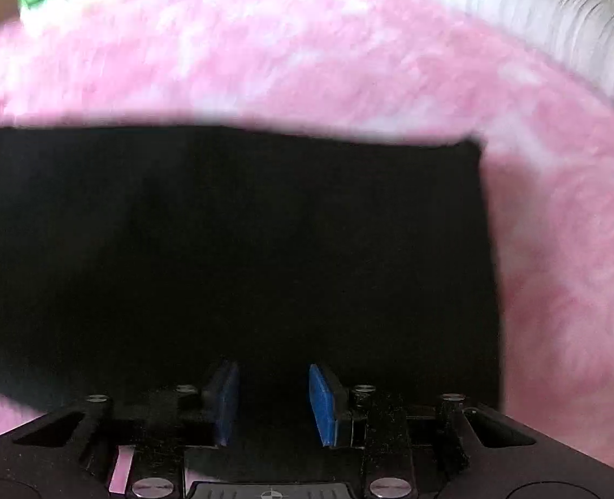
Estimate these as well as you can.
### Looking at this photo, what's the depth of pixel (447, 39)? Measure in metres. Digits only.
0.399

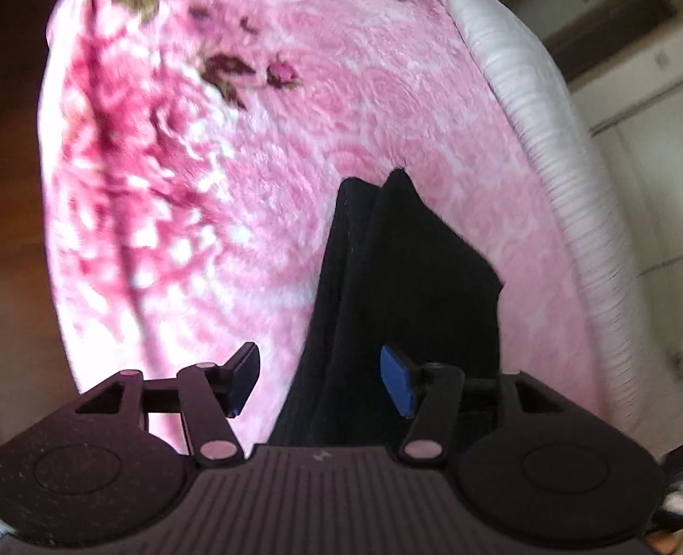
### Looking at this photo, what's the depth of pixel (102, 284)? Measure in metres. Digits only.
0.164

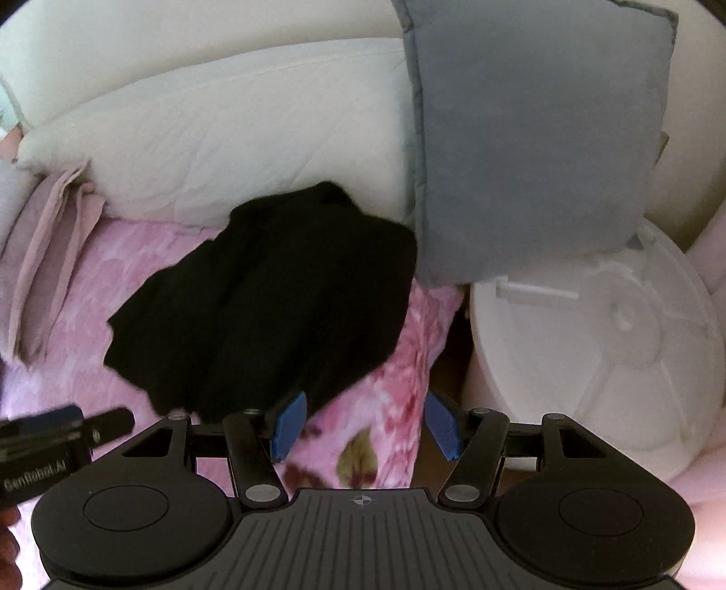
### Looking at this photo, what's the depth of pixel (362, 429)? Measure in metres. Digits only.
0.369

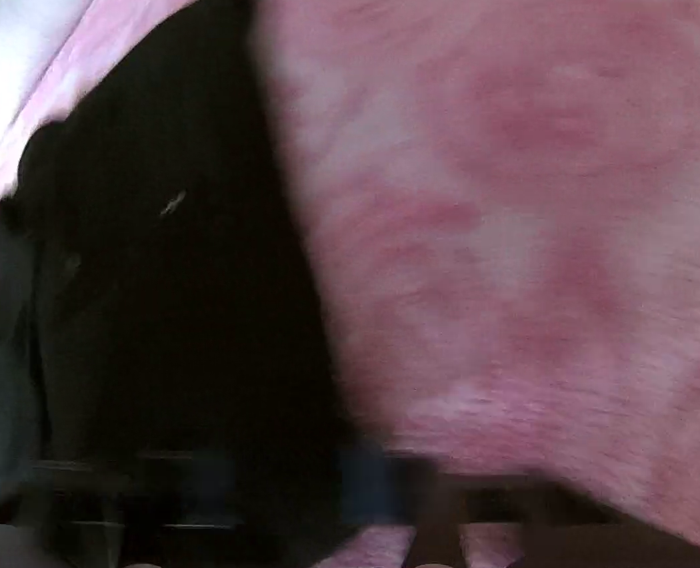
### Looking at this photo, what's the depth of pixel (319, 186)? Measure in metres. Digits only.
0.182

